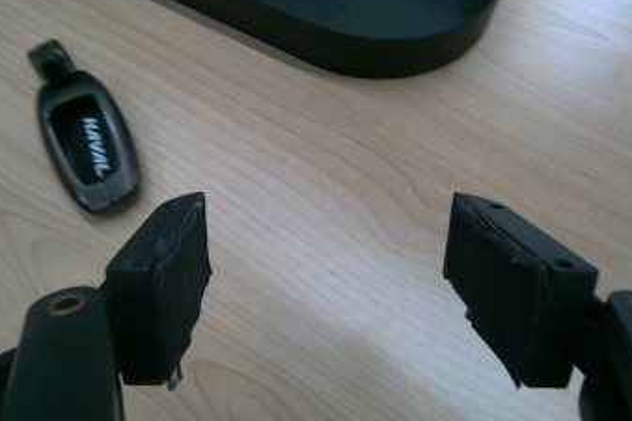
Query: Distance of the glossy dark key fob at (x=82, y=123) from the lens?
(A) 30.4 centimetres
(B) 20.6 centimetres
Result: B
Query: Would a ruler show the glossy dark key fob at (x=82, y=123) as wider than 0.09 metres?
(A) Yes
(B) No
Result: B
